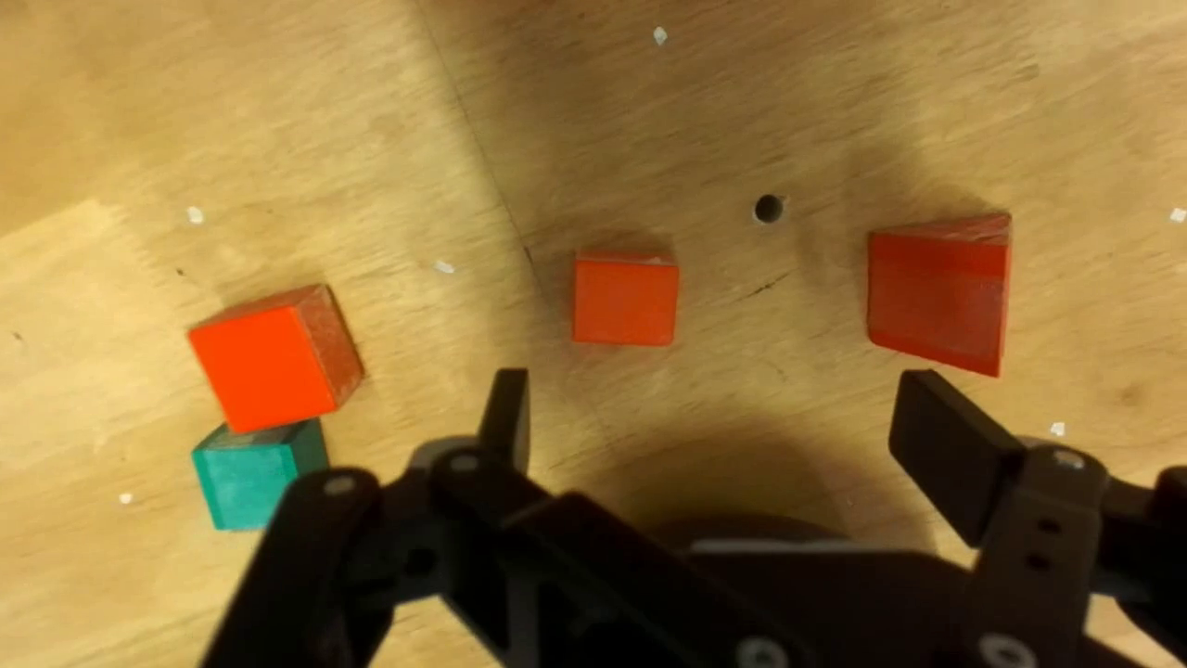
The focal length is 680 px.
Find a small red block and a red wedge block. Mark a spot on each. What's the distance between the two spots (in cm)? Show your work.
Small red block: at (626, 299), depth ~ 21.5 cm
Red wedge block: at (941, 292), depth ~ 20.6 cm
Offset across the image ~ 9.5 cm
Depth offset = 21.5 - 20.6 = 0.9 cm
Total distance = sqrt(offset across the image**2 + depth offset**2) = sqrt(9.5**2 + 0.9**2) = 9.5 cm
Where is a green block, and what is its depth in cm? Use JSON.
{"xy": [248, 478], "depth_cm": 22.9}
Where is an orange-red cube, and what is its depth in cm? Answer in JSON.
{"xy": [264, 366], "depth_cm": 21.2}
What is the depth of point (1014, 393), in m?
0.245
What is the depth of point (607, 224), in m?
0.225
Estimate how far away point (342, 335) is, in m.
0.232
